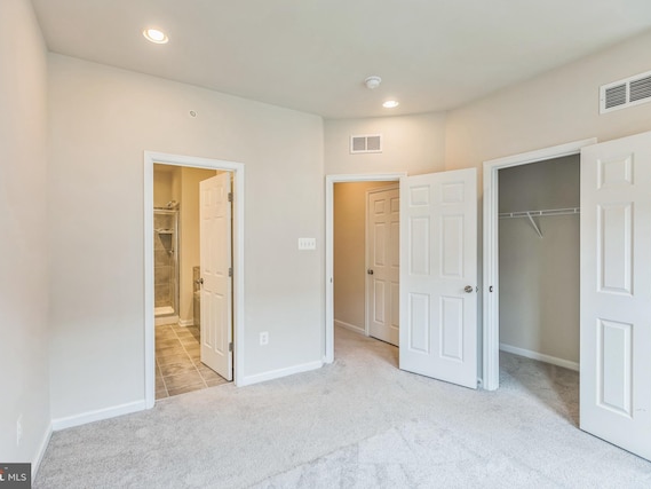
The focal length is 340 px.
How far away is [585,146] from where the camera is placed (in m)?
2.50

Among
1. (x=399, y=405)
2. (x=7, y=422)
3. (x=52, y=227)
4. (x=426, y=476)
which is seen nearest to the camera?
(x=7, y=422)

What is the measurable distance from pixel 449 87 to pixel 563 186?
1.77 metres

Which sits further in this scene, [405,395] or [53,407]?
[405,395]

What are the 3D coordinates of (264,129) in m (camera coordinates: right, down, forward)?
(-0.59, -1.11, 3.32)

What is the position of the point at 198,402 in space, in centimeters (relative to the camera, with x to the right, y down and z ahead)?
(-106, 131, 283)

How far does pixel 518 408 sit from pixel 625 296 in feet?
3.88

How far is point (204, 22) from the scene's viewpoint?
209cm

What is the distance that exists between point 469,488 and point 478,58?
2791 millimetres

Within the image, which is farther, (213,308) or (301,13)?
(213,308)

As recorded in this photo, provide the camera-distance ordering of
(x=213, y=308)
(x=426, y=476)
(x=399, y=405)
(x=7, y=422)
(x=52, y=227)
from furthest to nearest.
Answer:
(x=213, y=308) > (x=399, y=405) > (x=52, y=227) > (x=426, y=476) > (x=7, y=422)

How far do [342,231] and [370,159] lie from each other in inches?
69.5

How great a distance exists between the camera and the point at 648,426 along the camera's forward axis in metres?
2.12

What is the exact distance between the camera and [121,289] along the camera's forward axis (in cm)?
262

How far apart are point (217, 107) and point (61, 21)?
1.21 meters

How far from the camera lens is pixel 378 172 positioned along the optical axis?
369cm

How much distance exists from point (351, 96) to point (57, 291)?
2839 millimetres

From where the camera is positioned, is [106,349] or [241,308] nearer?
[106,349]

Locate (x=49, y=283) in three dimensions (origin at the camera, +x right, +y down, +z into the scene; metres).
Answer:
(-1.93, 0.27, 2.36)

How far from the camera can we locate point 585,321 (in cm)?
245

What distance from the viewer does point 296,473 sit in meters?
1.96

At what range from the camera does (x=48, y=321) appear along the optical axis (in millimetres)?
2353

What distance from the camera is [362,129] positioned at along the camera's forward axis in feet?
12.2
